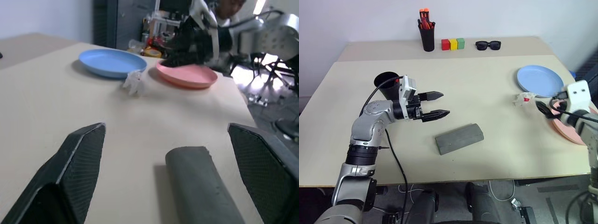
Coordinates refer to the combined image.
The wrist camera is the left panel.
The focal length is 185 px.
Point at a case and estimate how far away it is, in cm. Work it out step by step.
Position in the image: (201, 186)
Endpoints: (173, 194), (223, 182)
Span in the image = √((223 − 173)² + (194 − 182)²) = 51 px
Actual span ≈ 5.7 cm
Distance from the camera = focal length × actual span / span in the image = 185 × 5.7 / 51 = 20.7 cm
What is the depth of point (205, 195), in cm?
18.7
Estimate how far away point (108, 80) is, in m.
0.475
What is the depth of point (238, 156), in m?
0.091
